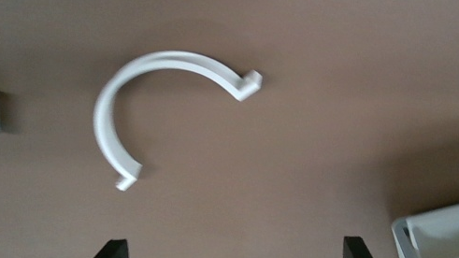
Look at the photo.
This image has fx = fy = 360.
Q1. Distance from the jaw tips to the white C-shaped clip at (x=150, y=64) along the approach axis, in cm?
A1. Approximately 17.2 cm.

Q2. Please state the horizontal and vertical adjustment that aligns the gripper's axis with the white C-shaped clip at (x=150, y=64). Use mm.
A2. Move 90 mm left and 87 mm up.

